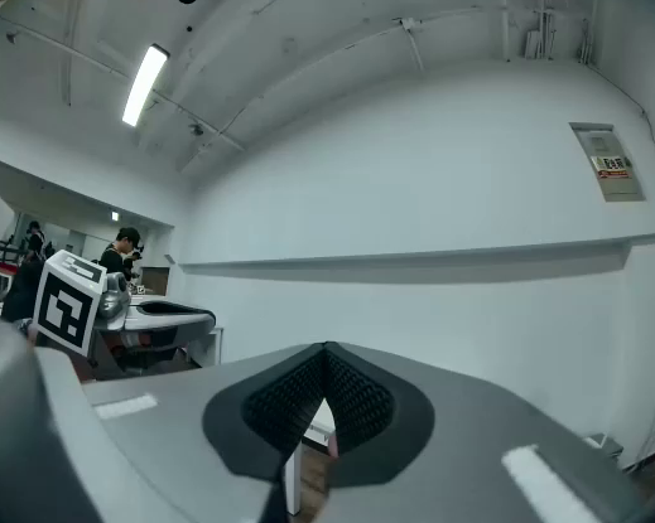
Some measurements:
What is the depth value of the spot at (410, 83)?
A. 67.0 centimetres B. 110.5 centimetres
B

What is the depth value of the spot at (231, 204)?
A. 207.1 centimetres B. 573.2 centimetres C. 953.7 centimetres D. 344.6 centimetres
A

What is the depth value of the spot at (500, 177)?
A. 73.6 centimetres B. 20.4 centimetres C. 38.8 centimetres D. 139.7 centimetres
A

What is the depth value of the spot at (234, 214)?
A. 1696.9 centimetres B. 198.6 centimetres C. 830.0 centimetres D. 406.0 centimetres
B

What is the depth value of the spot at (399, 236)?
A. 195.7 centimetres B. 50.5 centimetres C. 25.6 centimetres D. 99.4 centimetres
D

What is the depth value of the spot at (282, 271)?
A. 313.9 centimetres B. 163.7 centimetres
B

